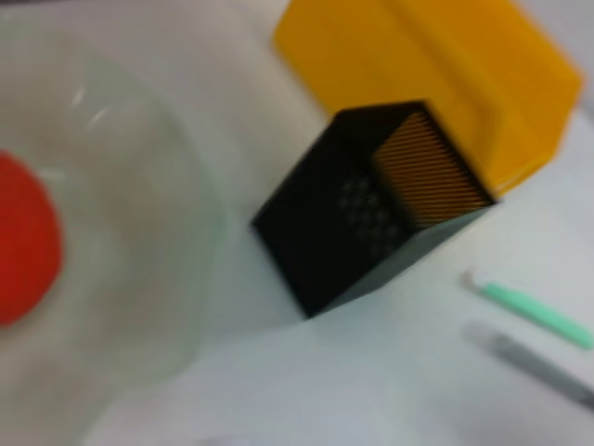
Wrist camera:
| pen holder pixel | (371, 214) |
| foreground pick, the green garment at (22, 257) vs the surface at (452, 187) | No green garment in this image |
